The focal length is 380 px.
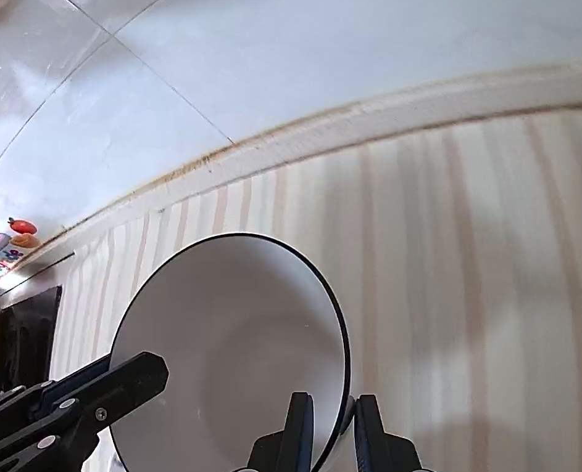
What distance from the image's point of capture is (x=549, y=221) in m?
0.250

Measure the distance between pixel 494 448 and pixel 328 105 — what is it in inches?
12.80

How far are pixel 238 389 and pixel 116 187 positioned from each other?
40.2 cm

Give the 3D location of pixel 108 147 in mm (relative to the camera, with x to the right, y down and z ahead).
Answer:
(-214, -111, 406)

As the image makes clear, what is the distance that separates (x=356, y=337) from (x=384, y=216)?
4.27 inches

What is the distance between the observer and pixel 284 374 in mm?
164

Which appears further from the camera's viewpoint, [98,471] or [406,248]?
[98,471]

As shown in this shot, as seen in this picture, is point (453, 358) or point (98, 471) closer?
point (453, 358)

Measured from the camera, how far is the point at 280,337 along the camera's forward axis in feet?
0.558

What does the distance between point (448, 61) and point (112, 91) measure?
1.012 ft

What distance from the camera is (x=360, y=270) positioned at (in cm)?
31.7

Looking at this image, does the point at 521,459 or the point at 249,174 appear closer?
the point at 521,459

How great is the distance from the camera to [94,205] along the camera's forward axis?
0.517 m

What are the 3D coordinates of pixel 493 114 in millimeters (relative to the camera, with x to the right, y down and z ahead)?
(184, -123, 313)

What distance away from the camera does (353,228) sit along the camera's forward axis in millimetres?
337

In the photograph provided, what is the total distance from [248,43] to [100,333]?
41.4 cm

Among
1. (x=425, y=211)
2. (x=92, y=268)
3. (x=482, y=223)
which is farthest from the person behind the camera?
(x=92, y=268)

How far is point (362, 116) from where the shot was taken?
347 mm

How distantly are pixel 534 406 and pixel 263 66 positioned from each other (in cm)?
34.3

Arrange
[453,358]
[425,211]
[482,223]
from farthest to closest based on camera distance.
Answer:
[425,211], [482,223], [453,358]

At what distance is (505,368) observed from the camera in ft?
0.734

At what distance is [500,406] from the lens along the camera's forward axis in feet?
0.701

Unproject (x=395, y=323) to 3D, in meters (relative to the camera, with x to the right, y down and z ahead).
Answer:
(0.080, 0.067, 0.281)
